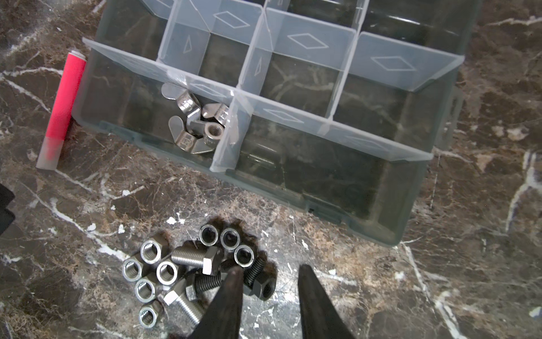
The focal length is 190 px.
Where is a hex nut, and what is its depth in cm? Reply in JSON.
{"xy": [155, 247], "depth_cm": 21.3}
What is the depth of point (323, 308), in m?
0.067
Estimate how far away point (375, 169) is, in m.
0.185
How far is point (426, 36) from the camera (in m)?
0.182
